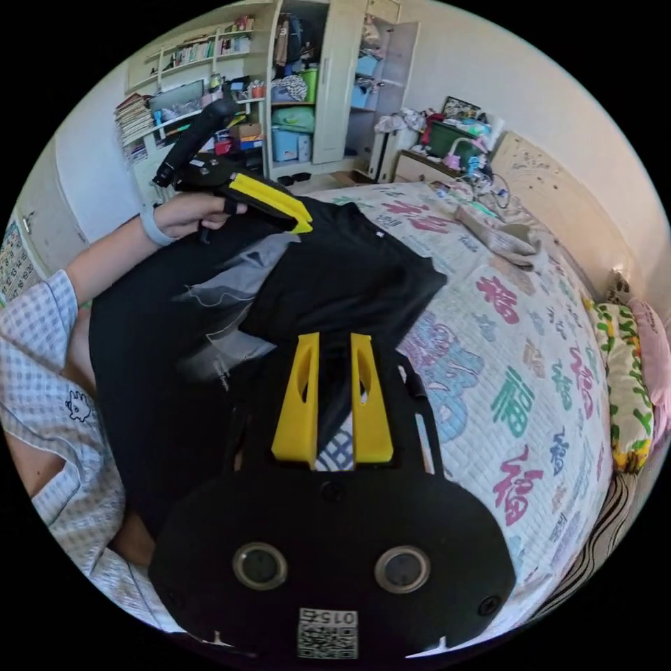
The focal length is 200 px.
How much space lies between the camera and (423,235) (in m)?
0.373

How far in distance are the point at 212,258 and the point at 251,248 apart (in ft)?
0.235

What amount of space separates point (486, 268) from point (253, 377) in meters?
0.514

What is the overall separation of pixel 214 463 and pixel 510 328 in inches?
19.19

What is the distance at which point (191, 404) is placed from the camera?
182 millimetres

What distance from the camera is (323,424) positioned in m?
0.183

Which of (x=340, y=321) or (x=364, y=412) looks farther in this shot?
(x=340, y=321)

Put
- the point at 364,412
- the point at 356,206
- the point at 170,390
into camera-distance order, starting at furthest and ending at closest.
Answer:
the point at 356,206 → the point at 170,390 → the point at 364,412

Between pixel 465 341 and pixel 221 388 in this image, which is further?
pixel 465 341

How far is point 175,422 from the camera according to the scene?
6.70 inches

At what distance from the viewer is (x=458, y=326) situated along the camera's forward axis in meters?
0.264

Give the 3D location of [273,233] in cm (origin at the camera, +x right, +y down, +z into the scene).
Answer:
(-11.3, -20.1, 32.7)

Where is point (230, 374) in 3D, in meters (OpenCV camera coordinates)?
(-0.119, 0.038, 0.204)

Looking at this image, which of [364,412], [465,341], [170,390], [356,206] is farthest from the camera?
[356,206]

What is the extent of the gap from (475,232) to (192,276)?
678 millimetres

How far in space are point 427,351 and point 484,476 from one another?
0.597ft

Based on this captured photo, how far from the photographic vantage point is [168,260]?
264mm

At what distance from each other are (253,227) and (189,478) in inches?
16.14

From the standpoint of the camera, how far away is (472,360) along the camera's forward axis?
0.236m

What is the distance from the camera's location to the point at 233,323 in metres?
0.234

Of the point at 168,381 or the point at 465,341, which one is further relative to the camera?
the point at 465,341

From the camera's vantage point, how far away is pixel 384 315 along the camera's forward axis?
24.6 cm

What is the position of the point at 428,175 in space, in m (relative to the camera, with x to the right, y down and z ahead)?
(0.632, -1.109, 0.944)
